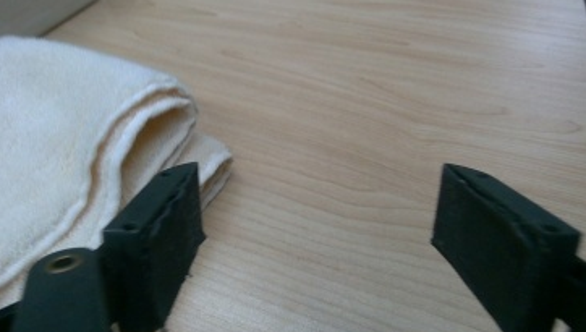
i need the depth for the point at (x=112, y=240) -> Looks like 6 centimeters.
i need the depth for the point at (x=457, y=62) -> Looks like 26 centimeters.
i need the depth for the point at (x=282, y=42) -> Looks like 29 centimeters.
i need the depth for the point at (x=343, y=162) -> Looks like 20 centimeters.
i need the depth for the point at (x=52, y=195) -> Looks like 14 centimeters.
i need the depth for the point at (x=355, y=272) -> Looks like 16 centimeters.
